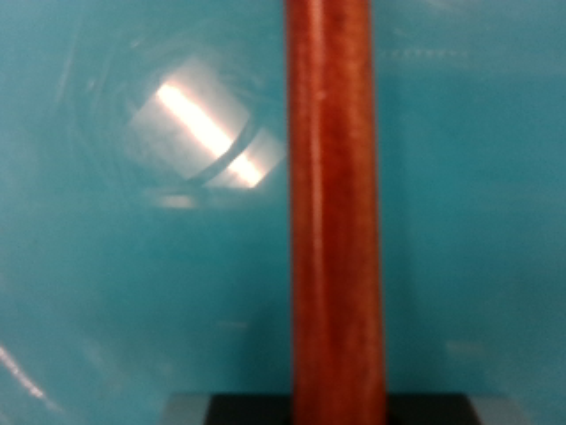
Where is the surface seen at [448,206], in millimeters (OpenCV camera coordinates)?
(18, -1, 63)

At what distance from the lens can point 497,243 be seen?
0.208 ft

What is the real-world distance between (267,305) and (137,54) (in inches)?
1.34

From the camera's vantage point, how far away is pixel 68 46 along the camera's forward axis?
65 millimetres

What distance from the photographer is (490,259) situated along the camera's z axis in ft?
0.21

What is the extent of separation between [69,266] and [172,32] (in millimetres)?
31

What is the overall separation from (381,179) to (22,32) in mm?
47

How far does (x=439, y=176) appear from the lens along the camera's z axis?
0.06m

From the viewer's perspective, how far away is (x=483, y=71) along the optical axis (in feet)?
0.20

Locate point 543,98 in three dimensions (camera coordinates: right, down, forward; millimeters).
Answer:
(29, -13, 62)

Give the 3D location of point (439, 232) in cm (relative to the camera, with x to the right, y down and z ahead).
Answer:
(1.7, 0.3, 6.4)

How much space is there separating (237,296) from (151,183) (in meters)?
0.02

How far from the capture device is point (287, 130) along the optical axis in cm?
6.4

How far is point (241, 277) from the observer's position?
0.216 ft

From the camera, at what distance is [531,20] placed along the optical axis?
0.06 m

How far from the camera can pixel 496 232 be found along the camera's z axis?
0.208 ft

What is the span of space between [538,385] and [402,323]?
1.7 cm

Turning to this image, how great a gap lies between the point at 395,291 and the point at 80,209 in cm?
4.0
